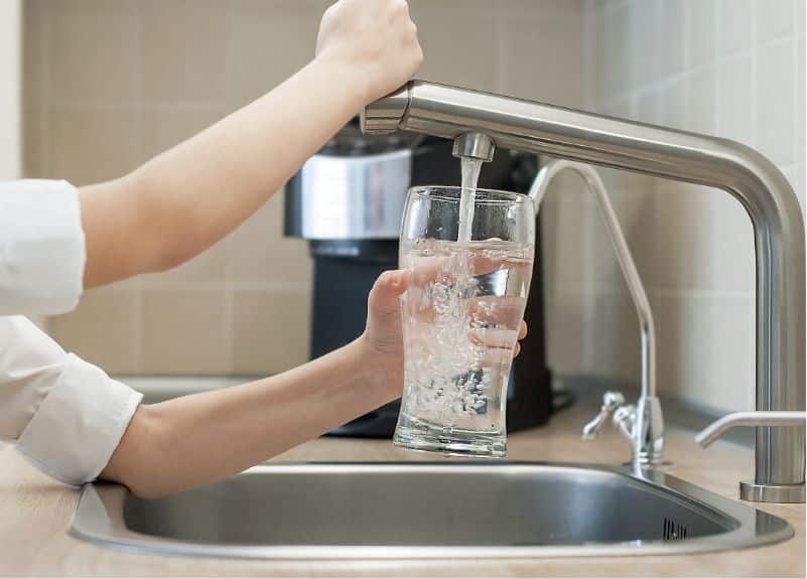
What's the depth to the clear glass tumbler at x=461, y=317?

38.4 in.

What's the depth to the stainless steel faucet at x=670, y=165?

41.2 in.

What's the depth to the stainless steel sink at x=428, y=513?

48.4 in.

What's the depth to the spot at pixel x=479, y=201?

38.4 in.

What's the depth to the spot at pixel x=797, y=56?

49.6 in.

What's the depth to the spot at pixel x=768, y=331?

42.3 in.

